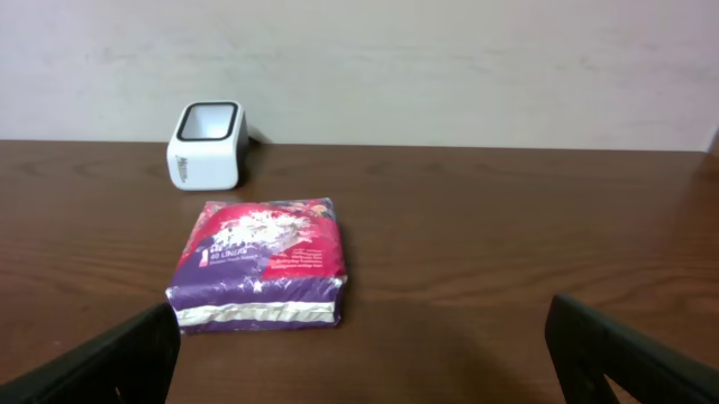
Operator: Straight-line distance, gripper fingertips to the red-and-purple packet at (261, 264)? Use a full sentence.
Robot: Measured at the fingertips, my distance to the red-and-purple packet at (261, 264) is 18.8cm.
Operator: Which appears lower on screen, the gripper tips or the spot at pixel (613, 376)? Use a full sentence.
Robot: The spot at pixel (613, 376) is lower in the photo.
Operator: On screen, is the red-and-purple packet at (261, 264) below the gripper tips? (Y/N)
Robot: N.
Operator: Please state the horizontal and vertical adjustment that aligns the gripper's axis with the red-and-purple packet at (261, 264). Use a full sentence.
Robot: The alignment correction needed for the red-and-purple packet at (261, 264) in the gripper's frame is 7.1cm left and 8.3cm down.
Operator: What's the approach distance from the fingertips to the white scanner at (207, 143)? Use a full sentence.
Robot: The remaining forward travel before the fingers are even with the white scanner at (207, 143) is 37.5cm.
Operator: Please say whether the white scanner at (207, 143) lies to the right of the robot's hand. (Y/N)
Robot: N
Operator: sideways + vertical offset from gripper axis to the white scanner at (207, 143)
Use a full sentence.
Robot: To center the white scanner at (207, 143) on the tool axis, the gripper moves 19.1cm left and 5.3cm down.
